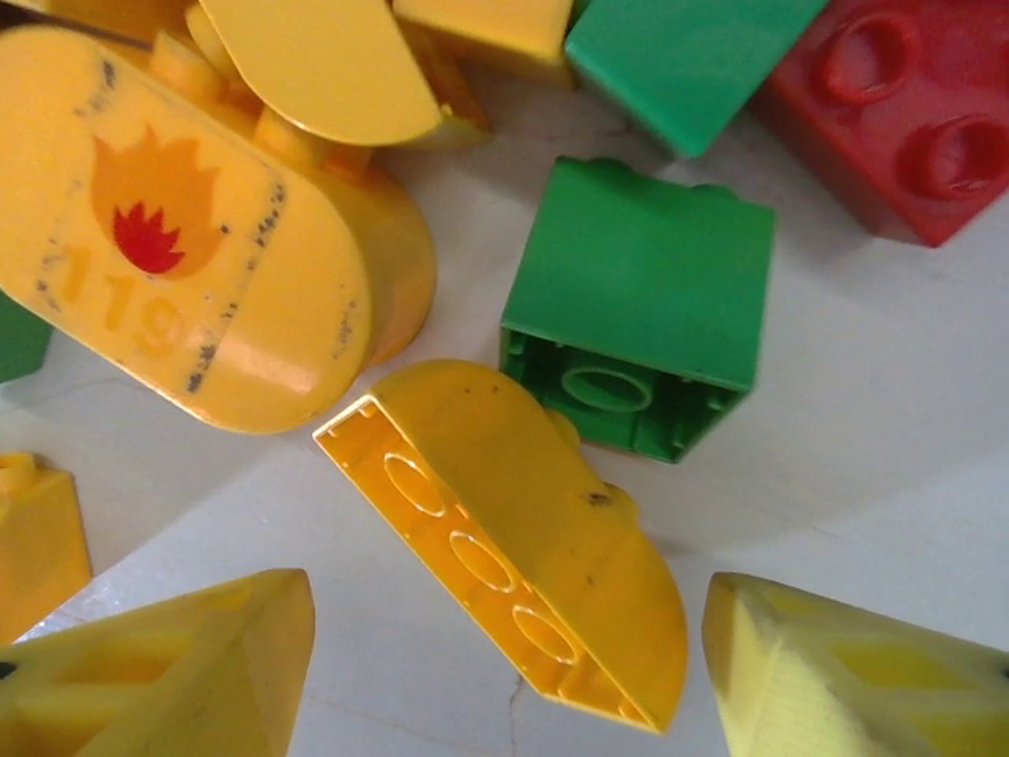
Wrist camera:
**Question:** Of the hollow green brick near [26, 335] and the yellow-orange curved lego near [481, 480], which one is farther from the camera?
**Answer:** the hollow green brick

